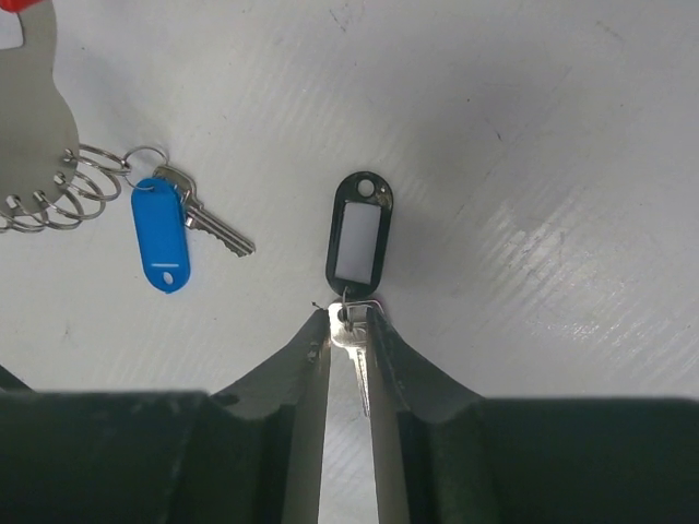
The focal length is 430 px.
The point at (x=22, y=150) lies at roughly 12.6 cm from the camera.
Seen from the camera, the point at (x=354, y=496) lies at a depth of 18.9 cm.
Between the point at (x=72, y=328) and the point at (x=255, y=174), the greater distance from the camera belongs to the point at (x=72, y=328).
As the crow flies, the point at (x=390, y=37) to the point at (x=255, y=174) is 6.9 cm.
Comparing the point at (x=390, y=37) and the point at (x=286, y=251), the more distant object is the point at (x=286, y=251).
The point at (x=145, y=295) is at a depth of 19.0 cm.
